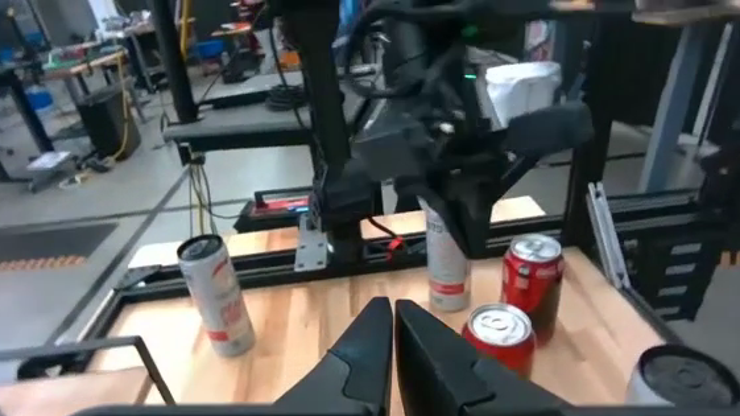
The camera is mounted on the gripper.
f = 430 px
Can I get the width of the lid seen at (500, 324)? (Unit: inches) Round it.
2 in.
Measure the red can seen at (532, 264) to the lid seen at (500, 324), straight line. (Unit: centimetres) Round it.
11 cm.
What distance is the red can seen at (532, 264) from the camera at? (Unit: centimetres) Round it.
46 cm.
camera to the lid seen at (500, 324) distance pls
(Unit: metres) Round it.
0.38 m.
